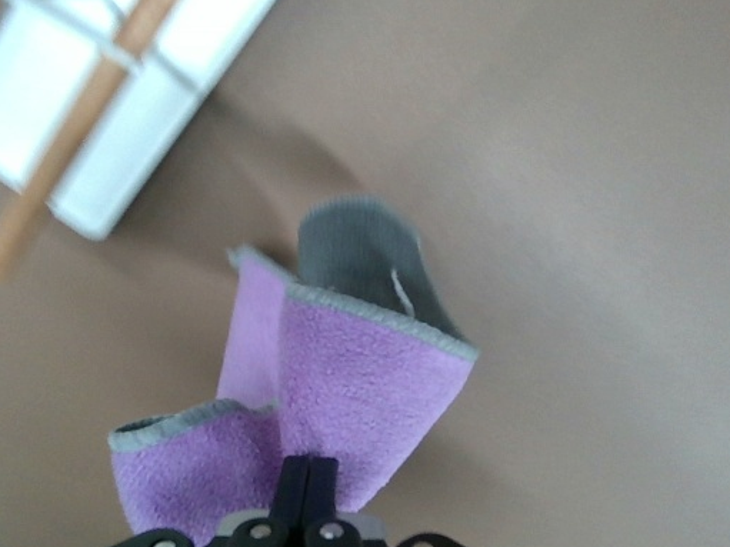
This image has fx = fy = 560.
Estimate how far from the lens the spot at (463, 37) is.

The depth of the spot at (463, 37) is 32.6 centimeters.

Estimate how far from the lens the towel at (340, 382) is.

The depth of the towel at (340, 382) is 15.8 centimeters.

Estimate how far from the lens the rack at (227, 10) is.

The depth of the rack at (227, 10) is 30.0 centimeters.

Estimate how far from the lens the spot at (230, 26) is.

The depth of the spot at (230, 26) is 30.2 centimeters.

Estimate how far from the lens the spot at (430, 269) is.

The depth of the spot at (430, 269) is 38.0 centimeters.

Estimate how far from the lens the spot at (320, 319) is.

The depth of the spot at (320, 319) is 15.9 centimeters.

